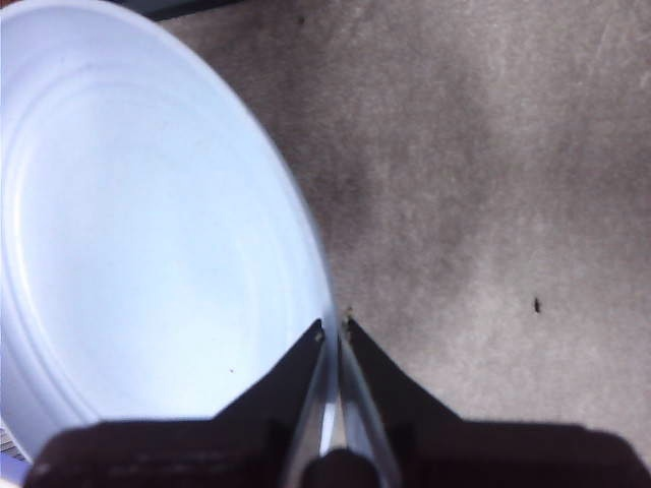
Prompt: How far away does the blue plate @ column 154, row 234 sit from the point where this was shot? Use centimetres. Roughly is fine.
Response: 18 centimetres

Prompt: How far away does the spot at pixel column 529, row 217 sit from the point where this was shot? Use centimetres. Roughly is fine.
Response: 18 centimetres

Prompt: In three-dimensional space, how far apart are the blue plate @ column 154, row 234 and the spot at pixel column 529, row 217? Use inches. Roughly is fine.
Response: 6 inches

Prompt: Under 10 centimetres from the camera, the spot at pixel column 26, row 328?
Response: no

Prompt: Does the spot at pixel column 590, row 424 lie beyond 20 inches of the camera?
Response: no

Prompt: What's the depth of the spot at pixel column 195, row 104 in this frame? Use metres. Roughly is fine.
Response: 0.15 metres

